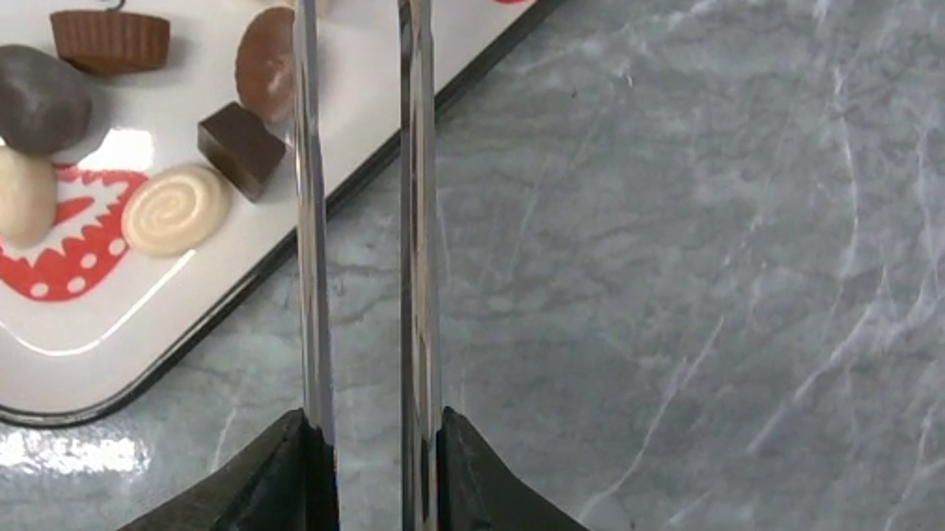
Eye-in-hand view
[request] the chocolate @ column 243, row 149, width
[cm] Just the number.
[reply] 2.6
[request] Give the depth of the chocolate @ column 243, row 149 relative to the camera. [cm] Just the number.
[reply] 23.1
[request] Estimate the true distance between the white strawberry tray @ column 47, row 334 and the chocolate @ column 243, row 149. [cm] Just the number.
[reply] 9.4
